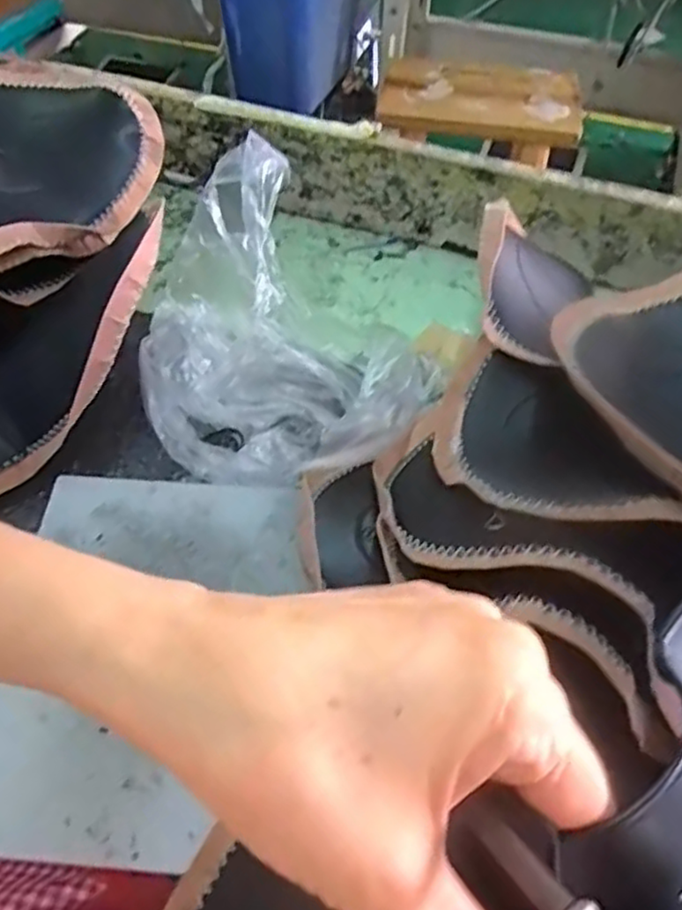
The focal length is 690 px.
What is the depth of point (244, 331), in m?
0.36
